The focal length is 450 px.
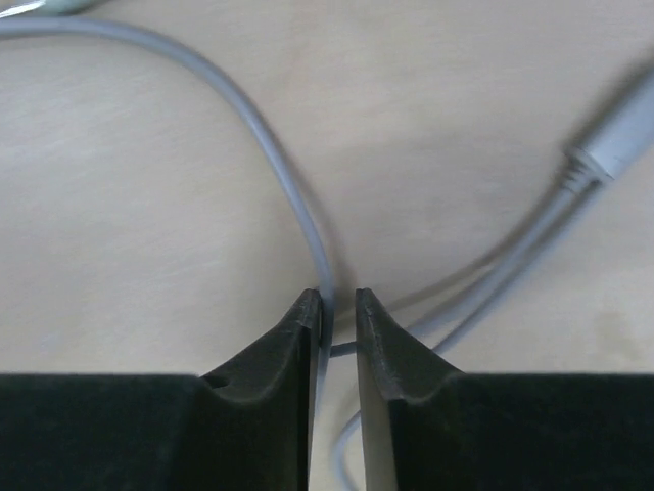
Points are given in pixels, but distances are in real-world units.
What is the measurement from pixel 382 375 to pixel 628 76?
5.26 inches

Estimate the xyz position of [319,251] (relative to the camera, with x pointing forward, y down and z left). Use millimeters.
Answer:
(145, 2, 2)

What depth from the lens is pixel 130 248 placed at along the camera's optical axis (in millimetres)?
140

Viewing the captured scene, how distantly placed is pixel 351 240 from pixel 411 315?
0.037 metres

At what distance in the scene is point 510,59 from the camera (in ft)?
0.442

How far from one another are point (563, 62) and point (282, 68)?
0.088 meters

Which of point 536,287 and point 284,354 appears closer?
point 284,354

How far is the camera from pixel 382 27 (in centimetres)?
12.8

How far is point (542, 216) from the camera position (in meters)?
0.153

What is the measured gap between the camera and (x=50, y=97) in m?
0.124

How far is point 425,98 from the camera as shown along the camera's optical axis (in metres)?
0.136

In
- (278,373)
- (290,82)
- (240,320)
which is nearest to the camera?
(278,373)

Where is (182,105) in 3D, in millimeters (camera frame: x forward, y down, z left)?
(128, -40, 41)

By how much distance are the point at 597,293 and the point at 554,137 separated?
6.6 cm

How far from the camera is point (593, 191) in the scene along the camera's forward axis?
0.501 feet

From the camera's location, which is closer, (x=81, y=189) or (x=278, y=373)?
(x=278, y=373)

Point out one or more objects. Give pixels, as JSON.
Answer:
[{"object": "thin grey cable", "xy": [252, 127]}]

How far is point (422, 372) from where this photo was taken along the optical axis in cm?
7.8
